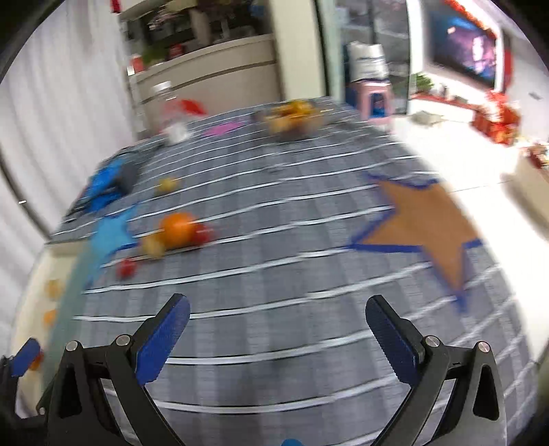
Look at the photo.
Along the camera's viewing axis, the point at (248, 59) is 1.072m out.
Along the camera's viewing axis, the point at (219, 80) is 1.147m out.
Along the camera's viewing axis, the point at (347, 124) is 0.336m out.
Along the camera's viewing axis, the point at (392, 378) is 0.102m out.
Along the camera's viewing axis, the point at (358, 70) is 1.120m out.
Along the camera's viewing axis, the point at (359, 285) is 0.153m out.
